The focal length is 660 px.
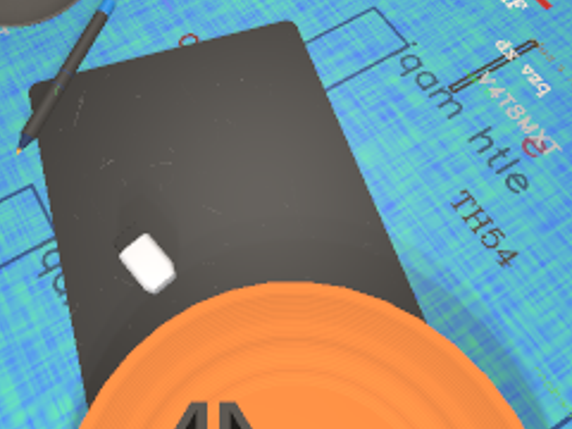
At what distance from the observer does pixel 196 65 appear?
1.520 ft

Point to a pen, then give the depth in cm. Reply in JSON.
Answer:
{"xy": [65, 75], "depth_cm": 44.0}

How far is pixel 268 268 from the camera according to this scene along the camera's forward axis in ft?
1.37

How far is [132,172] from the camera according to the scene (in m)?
0.43

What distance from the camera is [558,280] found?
1.425ft

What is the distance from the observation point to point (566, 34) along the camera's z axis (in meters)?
0.50

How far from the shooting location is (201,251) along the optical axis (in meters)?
0.42

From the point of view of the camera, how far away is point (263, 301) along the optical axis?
39.2 centimetres

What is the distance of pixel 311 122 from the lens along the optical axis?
1.495 feet

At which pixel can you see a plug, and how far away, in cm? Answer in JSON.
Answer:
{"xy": [144, 258], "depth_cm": 39.4}
